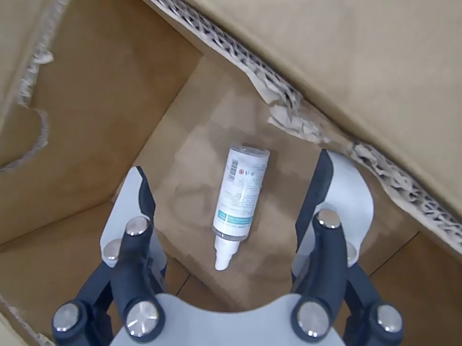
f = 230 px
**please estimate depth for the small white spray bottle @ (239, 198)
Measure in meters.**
0.222

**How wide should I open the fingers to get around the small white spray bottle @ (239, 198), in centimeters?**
3.8

